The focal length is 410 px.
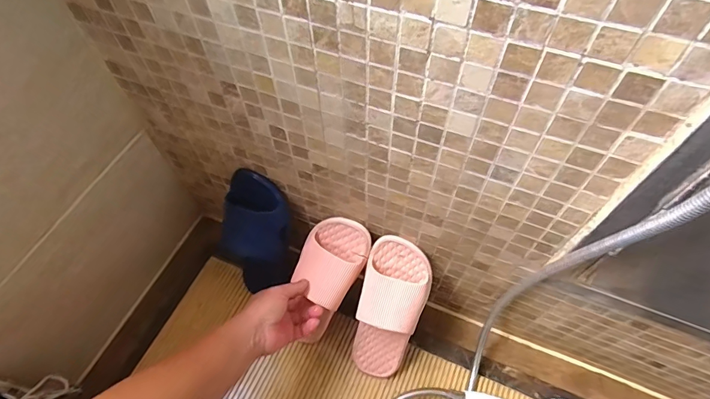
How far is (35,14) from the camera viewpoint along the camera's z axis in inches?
18.76

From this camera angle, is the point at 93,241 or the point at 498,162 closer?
the point at 498,162

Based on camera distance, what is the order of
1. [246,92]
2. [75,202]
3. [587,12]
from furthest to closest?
[75,202], [246,92], [587,12]

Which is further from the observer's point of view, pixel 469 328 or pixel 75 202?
pixel 469 328

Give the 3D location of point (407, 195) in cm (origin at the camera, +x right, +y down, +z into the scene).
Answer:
(6.9, -0.5, 53.7)

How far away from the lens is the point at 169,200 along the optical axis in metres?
0.828

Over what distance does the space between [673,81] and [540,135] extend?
0.336ft

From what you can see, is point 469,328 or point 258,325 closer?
point 258,325

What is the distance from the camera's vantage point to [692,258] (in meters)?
0.409

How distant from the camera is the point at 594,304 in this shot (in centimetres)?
57.2

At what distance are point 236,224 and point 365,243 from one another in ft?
0.748

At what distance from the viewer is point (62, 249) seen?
2.060 ft

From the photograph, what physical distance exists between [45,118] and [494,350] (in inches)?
31.58

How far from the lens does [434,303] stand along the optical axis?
0.802 meters

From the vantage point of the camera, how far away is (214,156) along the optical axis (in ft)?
2.237

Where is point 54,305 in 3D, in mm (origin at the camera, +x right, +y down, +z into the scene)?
(-475, 167, 652)

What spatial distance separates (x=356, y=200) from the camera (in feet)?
1.976

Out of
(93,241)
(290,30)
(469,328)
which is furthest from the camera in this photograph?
(469,328)

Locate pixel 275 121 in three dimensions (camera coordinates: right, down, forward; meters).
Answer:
(-0.101, -0.100, 0.526)

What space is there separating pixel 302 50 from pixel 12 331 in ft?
1.936

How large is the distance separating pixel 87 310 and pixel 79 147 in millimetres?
317

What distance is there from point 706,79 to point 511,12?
0.448 feet

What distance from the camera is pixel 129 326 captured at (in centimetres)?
80.9
